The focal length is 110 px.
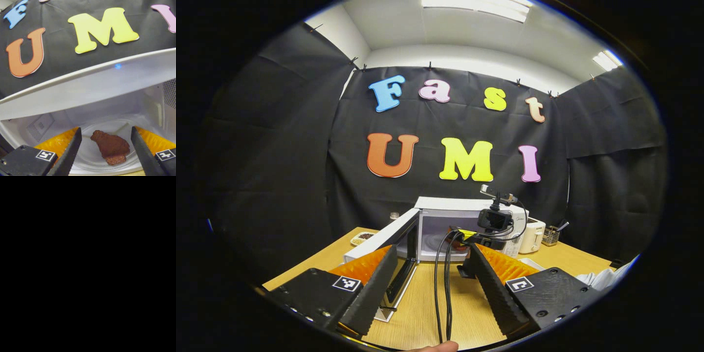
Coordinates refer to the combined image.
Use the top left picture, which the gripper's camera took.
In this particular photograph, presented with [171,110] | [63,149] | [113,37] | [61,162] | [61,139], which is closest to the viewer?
[61,162]

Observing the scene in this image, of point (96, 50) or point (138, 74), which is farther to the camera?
point (96, 50)

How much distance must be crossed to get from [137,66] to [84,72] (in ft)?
0.15

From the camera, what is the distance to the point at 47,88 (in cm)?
9.6

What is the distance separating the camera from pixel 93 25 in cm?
48.4

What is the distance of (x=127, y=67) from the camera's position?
0.270ft

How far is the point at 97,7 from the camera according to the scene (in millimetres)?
460

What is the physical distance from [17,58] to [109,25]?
0.57m

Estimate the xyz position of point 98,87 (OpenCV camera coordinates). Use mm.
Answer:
(9, 0, 90)

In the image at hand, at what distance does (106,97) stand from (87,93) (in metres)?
0.02

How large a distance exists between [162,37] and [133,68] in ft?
1.91

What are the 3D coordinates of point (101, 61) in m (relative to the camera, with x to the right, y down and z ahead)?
(0.065, -0.148, 0.499)

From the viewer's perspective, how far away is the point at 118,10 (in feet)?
1.46

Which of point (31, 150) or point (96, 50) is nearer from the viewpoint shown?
point (31, 150)

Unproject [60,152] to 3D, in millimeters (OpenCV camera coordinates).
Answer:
(-30, 70, 82)

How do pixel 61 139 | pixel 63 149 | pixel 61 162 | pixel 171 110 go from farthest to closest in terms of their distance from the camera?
pixel 171 110, pixel 61 139, pixel 63 149, pixel 61 162

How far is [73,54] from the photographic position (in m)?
0.51

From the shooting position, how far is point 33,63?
521 mm

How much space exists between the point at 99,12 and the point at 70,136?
0.67 m

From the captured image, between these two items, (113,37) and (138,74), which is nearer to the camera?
(138,74)

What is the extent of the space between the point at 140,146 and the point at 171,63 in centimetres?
10.6

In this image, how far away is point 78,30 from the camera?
1.631 ft

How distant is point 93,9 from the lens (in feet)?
1.53
